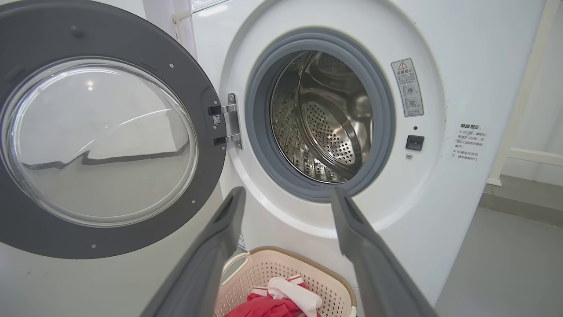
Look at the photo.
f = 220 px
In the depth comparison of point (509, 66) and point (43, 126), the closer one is point (509, 66).
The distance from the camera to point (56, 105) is 31.9 cm.
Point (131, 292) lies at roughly 63.9 cm from the camera.
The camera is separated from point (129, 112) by 38.3 cm.
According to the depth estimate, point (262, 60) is 43.7 cm from the camera.
